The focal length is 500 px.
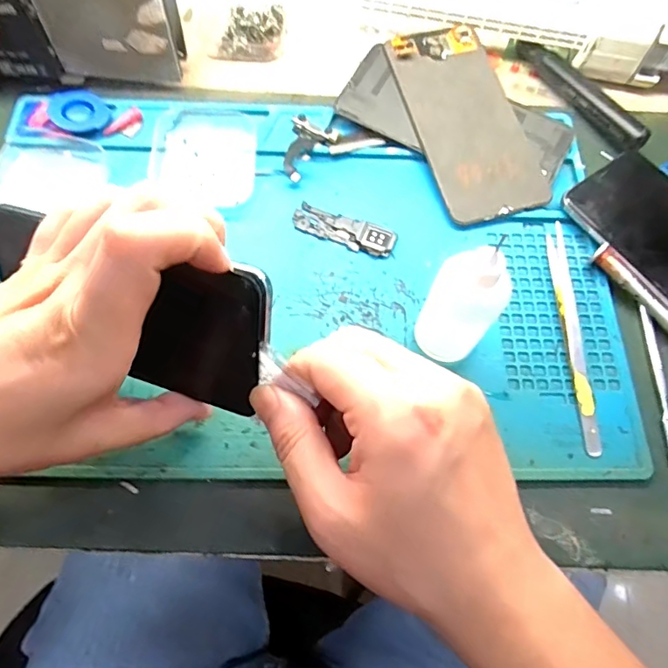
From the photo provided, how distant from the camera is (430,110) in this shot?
332 mm

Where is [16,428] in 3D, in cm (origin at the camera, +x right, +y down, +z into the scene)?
(-11.0, 3.3, 17.4)

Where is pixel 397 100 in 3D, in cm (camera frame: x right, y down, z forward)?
(4.2, -15.6, 33.6)

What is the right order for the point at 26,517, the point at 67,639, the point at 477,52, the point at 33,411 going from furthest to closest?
the point at 67,639
the point at 477,52
the point at 26,517
the point at 33,411

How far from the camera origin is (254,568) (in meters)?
0.503

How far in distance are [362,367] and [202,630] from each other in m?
0.344

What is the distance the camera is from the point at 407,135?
330 mm

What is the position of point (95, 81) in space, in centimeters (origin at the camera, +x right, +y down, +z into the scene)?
(-16.4, -17.4, 34.6)

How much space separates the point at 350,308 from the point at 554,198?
154 millimetres

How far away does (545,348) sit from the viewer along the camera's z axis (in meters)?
0.285

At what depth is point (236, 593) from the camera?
1.452 feet

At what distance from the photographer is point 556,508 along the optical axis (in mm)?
252

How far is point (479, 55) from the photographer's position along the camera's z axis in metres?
0.348

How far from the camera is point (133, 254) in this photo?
0.532ft

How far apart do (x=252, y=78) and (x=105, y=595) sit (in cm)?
41.3

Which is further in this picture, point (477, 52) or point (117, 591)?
point (117, 591)

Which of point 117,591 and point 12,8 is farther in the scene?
point 117,591

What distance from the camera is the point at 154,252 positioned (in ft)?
0.544

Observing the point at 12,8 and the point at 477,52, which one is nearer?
the point at 12,8

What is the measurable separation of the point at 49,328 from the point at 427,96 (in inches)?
10.91

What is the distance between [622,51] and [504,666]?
1.246 ft

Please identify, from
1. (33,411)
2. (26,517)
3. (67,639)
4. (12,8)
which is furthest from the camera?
(67,639)

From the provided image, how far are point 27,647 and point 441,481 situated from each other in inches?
16.94
